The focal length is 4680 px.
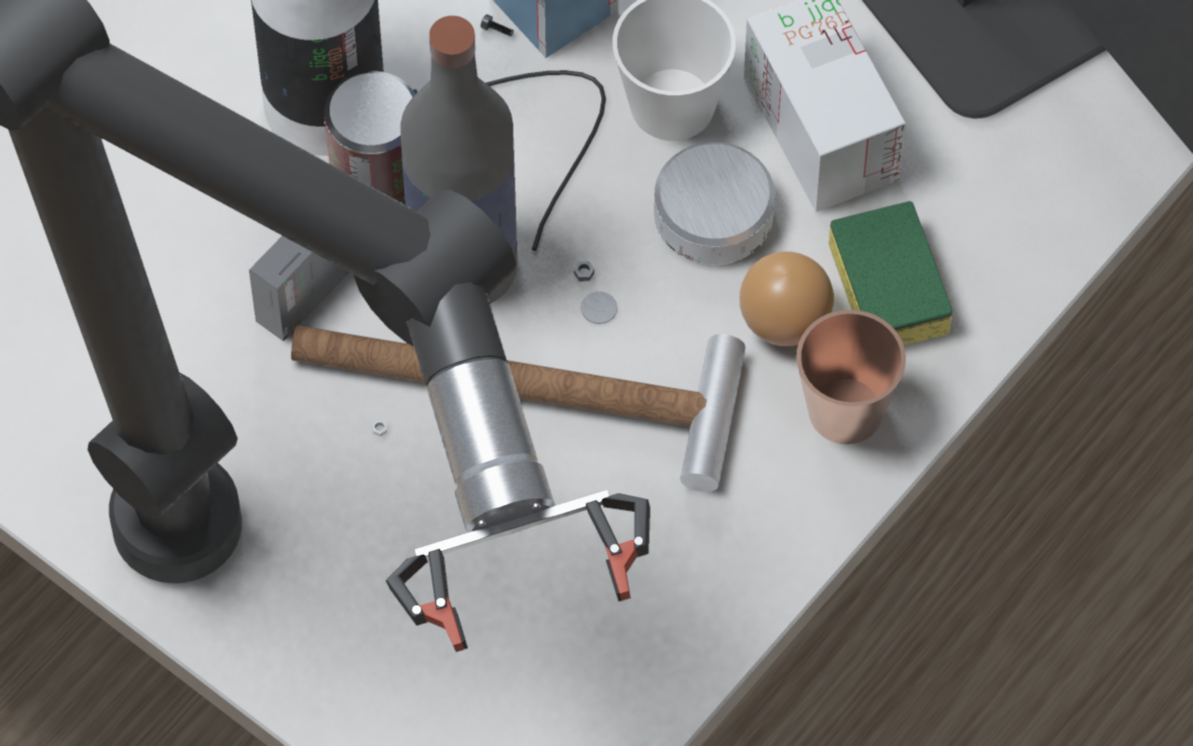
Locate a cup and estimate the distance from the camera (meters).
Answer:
(673, 63), 3.370 meters

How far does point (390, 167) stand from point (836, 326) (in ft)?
1.07

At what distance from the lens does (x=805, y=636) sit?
3916 mm

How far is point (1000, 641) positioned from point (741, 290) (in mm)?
763

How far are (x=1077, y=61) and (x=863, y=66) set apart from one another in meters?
0.18

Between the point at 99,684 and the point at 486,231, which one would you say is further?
the point at 99,684

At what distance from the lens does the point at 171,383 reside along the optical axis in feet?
9.90

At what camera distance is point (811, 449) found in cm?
323.4

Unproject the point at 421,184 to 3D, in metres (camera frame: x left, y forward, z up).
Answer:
(0.118, 3.149, 0.127)

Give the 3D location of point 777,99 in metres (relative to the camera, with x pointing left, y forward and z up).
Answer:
(-0.128, 3.307, 0.193)

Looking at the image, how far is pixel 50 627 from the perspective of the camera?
3.92 meters

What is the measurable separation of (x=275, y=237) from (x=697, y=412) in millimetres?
335

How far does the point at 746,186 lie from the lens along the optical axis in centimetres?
329.3

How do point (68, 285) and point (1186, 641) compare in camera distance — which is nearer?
point (68, 285)

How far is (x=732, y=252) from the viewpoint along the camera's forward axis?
328.6 centimetres

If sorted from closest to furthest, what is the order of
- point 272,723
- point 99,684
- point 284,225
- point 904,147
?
point 284,225 < point 272,723 < point 904,147 < point 99,684

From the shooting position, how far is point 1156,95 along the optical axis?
3237 millimetres

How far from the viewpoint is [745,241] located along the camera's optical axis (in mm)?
3279
